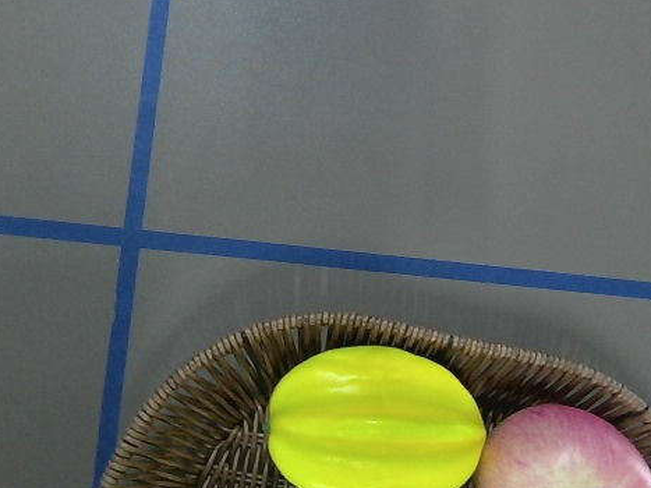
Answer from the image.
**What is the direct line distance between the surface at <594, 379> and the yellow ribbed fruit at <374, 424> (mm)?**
117

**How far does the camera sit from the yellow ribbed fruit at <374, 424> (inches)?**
11.4

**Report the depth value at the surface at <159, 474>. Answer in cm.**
31.9

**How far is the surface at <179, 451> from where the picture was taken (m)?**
0.324

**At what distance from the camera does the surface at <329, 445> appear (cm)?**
28.7

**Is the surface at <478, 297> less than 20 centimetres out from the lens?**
No

